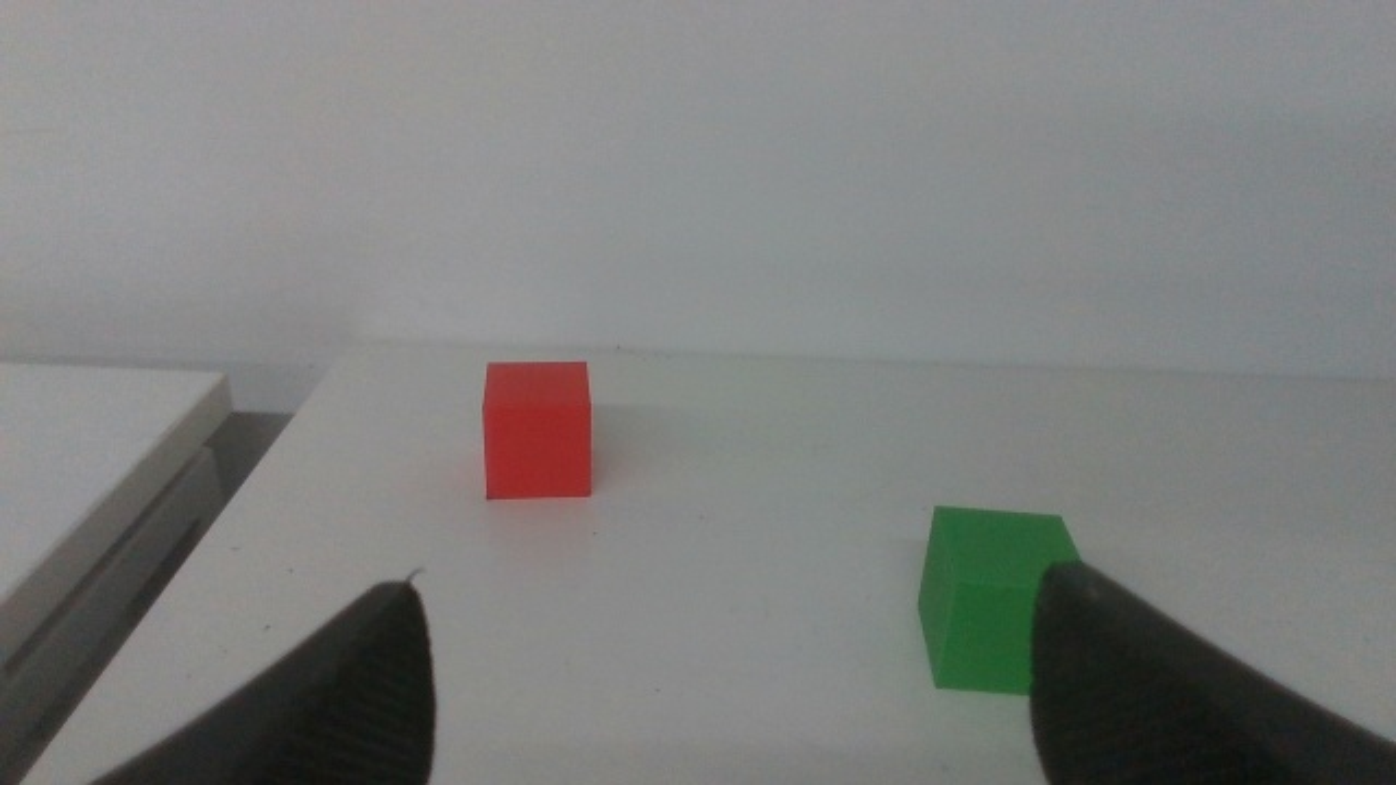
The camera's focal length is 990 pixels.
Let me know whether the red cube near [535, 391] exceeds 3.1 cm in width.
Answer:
yes
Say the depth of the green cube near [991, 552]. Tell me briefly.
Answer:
Maybe 38.1 cm.
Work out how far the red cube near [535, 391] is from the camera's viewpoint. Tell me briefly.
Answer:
Depth: 48.4 cm.
